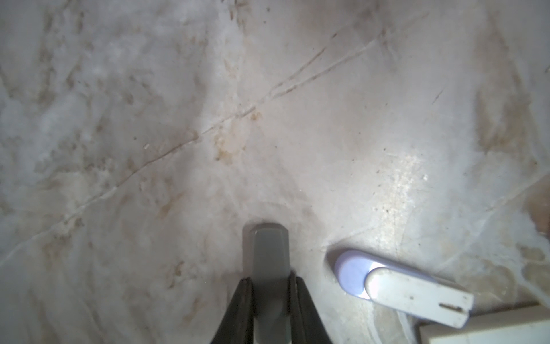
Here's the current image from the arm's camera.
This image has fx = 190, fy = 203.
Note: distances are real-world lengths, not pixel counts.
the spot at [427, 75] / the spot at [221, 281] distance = 12.5 centimetres
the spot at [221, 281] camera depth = 9.2 centimetres
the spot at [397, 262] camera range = 8.7 centimetres
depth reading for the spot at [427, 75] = 8.1 centimetres
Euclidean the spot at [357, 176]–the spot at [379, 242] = 2.9 centimetres
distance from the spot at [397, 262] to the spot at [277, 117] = 8.1 centimetres
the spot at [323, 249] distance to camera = 8.8 centimetres
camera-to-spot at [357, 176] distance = 8.5 centimetres
